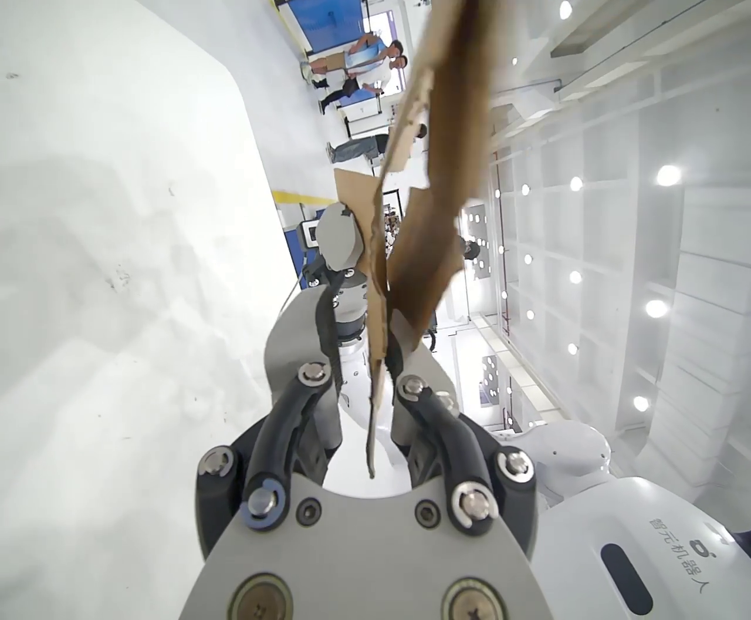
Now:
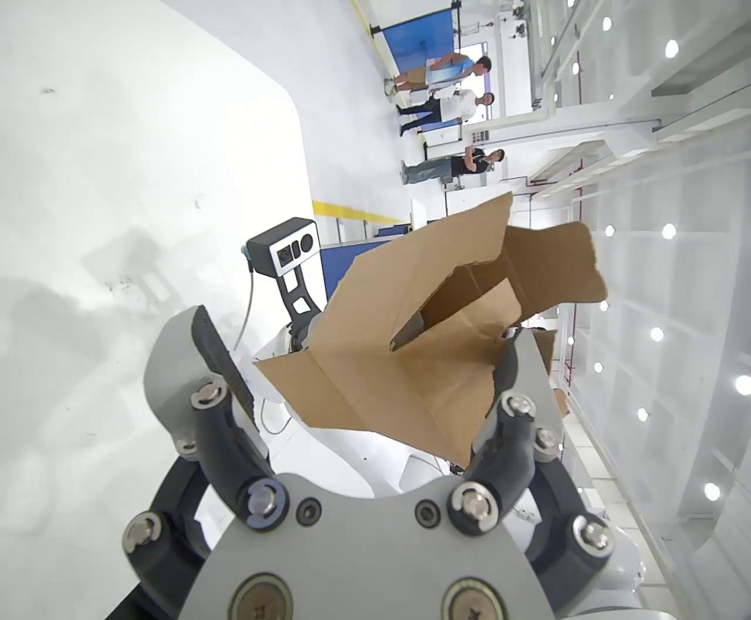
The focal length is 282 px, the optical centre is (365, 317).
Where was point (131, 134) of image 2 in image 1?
[98, 119]
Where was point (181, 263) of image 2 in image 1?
[169, 253]
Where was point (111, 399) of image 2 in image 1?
[137, 399]
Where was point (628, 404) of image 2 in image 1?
[559, 342]
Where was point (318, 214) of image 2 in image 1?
hidden
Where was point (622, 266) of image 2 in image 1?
[540, 221]
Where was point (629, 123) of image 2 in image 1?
[533, 85]
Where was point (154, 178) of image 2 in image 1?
[127, 165]
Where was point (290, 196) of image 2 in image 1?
[249, 179]
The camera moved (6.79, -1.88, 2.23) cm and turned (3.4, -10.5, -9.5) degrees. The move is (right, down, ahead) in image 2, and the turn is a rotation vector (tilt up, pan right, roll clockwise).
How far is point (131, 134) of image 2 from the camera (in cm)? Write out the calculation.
In image 1: (98, 119)
Lens distortion: too large to triangulate
Estimated depth ≈ 26.3 cm
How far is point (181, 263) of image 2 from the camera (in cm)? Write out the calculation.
In image 1: (169, 253)
Lens distortion: small
Without the rotation = (169, 253) rotated by (-3.4, 10.5, 9.5) degrees = (249, 252)
Disparity in x = 249 - 181 = 68 px
Pixels from centre = 249 - 365 = -116 px
Depth = (focal length × move right - pixels from centre × move ahead) / disparity = (282 × 6.79 - (-116) × 2.23) / 68 = (1914.78 - (-258.68)) / 68 = 2173.46 / 68 = 32.0 cm
